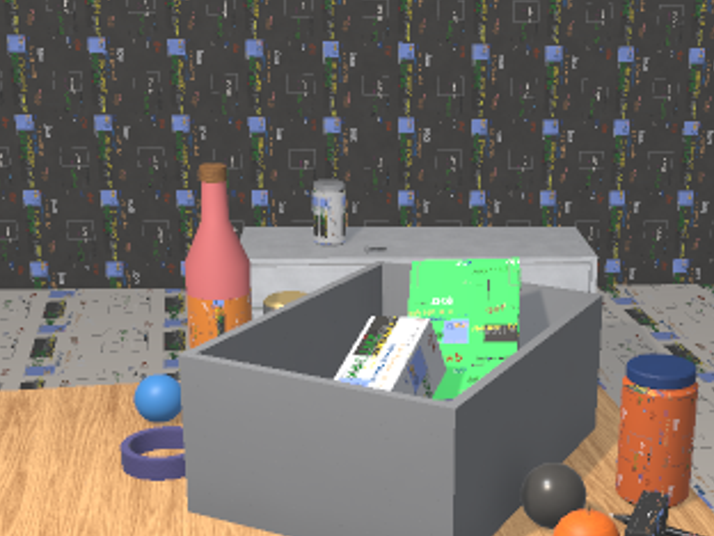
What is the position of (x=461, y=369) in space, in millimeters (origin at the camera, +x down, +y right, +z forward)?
(110, 112, 1320)

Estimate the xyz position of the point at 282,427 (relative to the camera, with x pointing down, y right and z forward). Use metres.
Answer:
(0.152, -0.071, 1.181)

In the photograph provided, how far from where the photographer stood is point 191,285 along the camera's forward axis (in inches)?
58.07

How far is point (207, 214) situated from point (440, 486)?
0.506 m

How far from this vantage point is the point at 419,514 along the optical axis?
112.5 cm

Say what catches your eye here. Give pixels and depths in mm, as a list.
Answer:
- ball (552,493): 1179 mm
- jar (657,427): 1216 mm
- book (467,314): 1357 mm

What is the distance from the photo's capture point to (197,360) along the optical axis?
3.980 ft

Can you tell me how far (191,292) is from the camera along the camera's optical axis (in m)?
1.478

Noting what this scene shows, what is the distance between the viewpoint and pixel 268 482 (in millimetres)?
1206

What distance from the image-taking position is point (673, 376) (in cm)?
120.6

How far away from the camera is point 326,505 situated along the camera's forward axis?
1178 mm

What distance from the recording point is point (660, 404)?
120.9cm

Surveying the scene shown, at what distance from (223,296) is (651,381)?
525 mm

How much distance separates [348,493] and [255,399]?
12.8 centimetres
